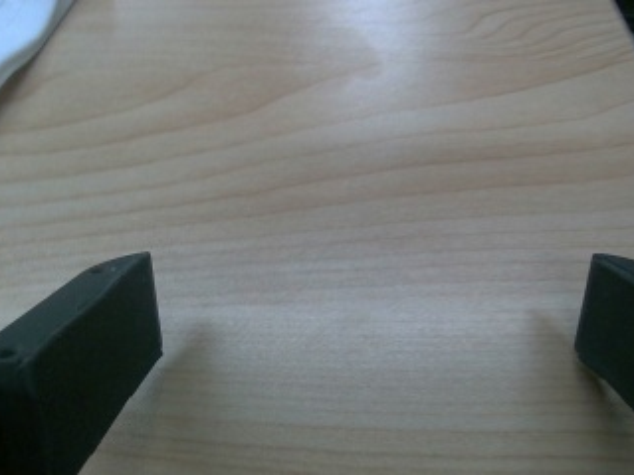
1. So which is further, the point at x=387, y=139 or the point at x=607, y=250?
point at x=387, y=139
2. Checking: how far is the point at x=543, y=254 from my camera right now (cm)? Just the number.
10.9
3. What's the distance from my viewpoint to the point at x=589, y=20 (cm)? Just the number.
15.1
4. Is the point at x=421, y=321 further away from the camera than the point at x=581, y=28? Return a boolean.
False
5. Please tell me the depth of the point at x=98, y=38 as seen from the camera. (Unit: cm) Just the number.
16.1
